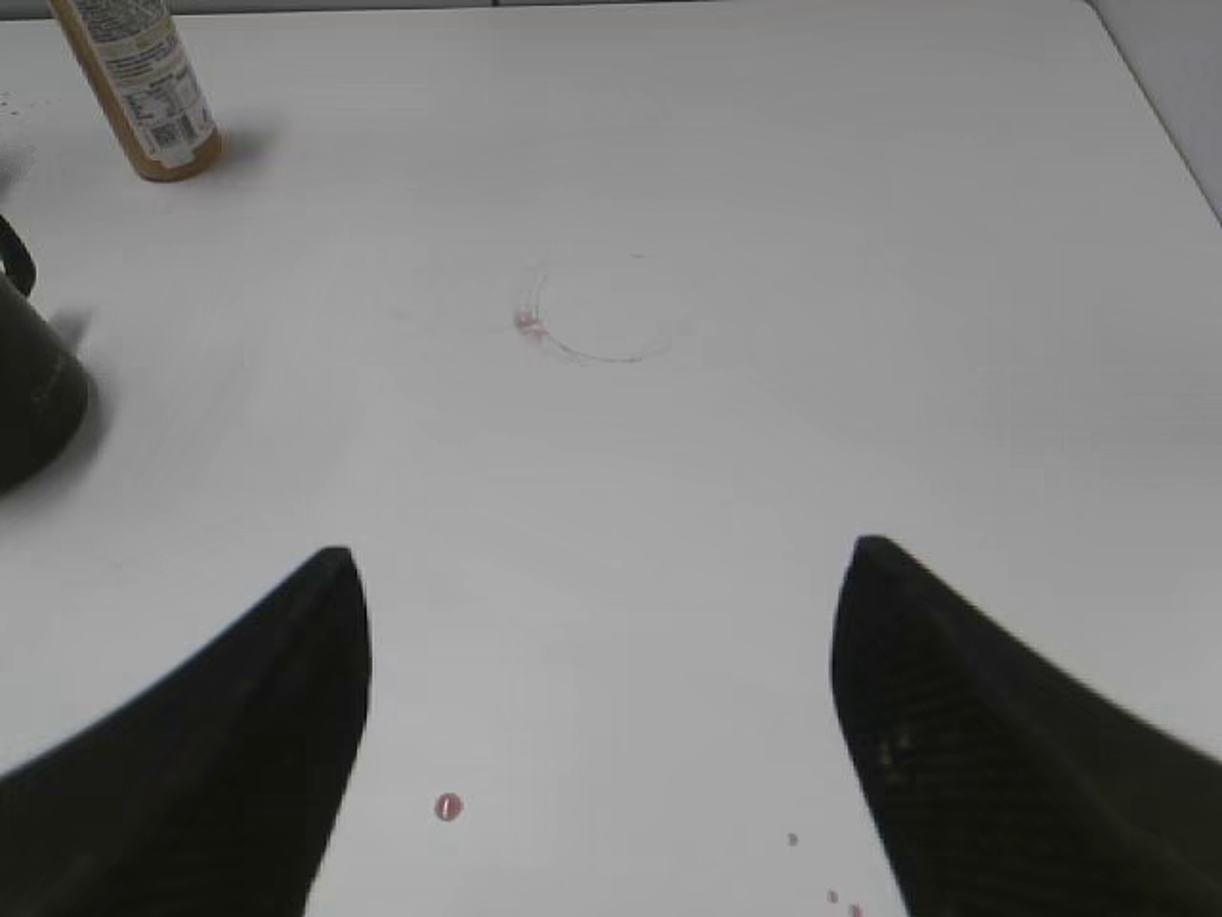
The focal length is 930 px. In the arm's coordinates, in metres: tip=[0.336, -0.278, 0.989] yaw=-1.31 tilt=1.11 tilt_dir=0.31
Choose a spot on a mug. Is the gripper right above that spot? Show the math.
Mug: at (29, 392)
Where the gripper would land: below the image
Offset right in the image ≈ -0.242 m
Offset up in the image ≈ 0.196 m
Image right, in the arm's axes = (cos(yaw), sin(yaw)) = (cos(-1.31), sin(-1.31)) = (0.258, -0.966)
Image up, in the arm's axes = (-sin(yaw), cos(yaw)) = (0.966, 0.258)
Move = offset right · image right + offset up · image up = -0.242 · (0.258, -0.966) + 0.196 · (0.966, 0.258) = (0.127, 0.284) m
New position = tip + move = (0.336, -0.278) + (0.127, 0.284) = (0.463, 0.006) m
Length of the move = √(0.127² + 0.284²) = 0.311 m
Lined up (within 0.02 m)? 0.311 ≥ 0.02, so no
